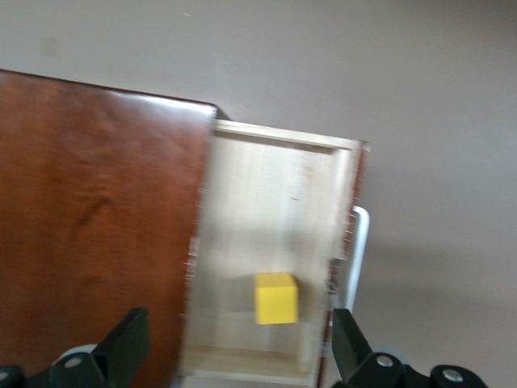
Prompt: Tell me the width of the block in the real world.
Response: Around 5.5 centimetres.

